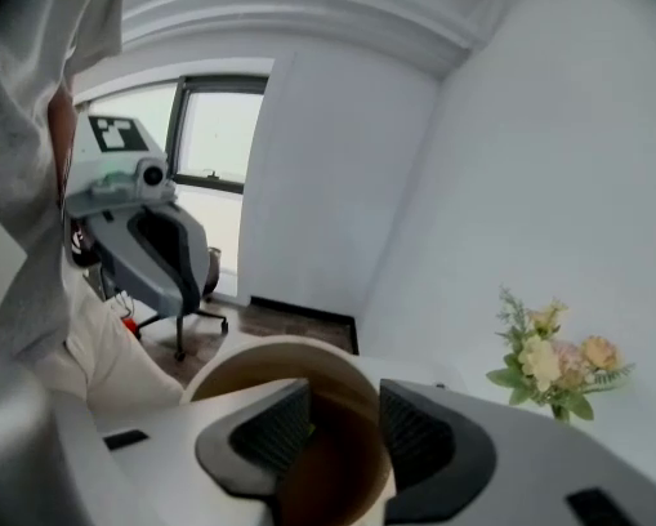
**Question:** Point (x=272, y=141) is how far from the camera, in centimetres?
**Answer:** Around 114.5 cm.

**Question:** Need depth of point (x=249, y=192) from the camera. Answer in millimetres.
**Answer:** Somewhere near 1283 mm.

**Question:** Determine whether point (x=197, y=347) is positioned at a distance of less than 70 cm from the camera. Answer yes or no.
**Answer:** no

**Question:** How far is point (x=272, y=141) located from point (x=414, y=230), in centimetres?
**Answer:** About 102.0 cm, straight-line.

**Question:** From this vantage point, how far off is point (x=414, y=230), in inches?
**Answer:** I'd estimate 36.6 in.

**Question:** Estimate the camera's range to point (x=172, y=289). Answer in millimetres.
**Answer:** It's 105 mm away.

